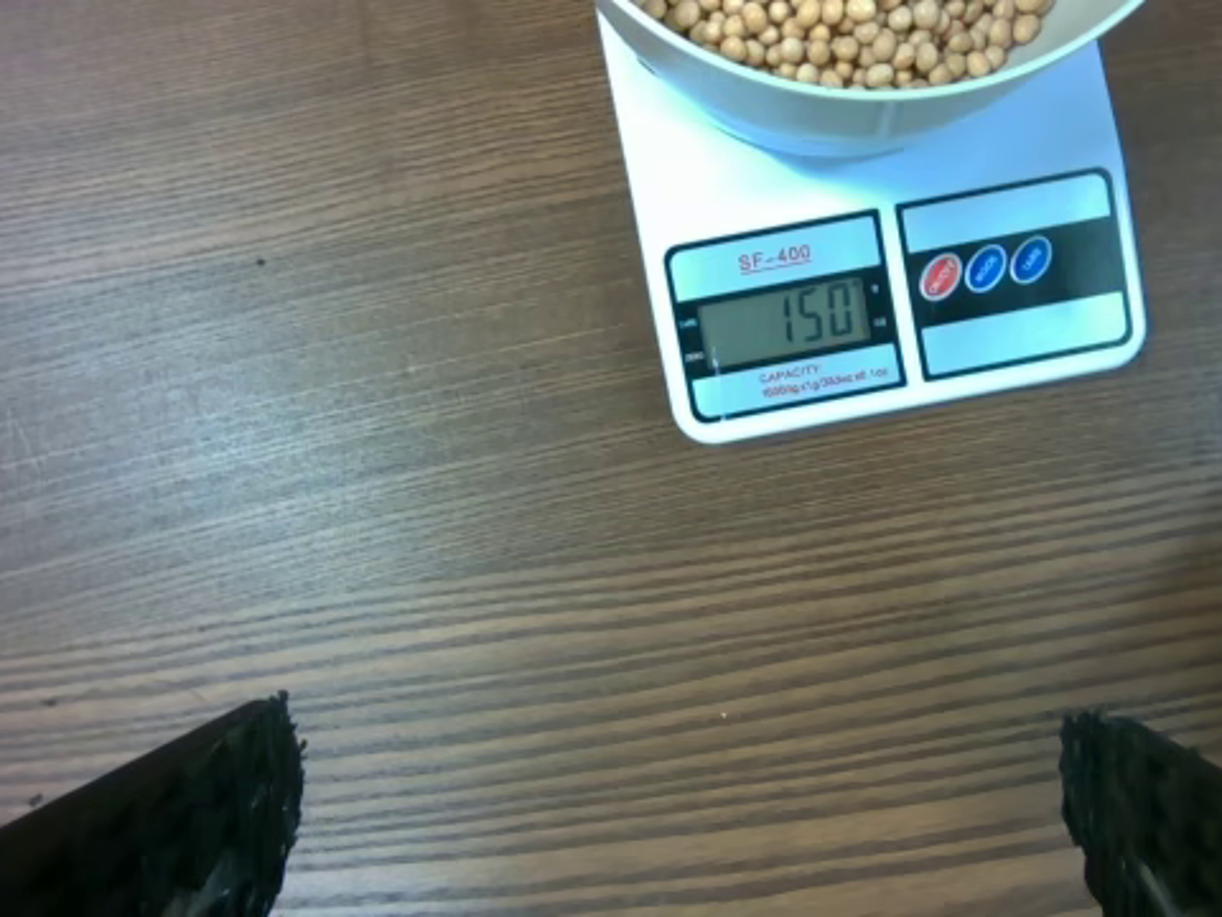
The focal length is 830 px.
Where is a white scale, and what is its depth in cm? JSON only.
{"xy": [912, 278], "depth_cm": 25.6}
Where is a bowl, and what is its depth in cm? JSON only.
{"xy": [787, 115], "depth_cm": 19.2}
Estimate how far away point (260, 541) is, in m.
0.28
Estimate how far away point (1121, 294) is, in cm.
25.7
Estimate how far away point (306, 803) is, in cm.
27.2
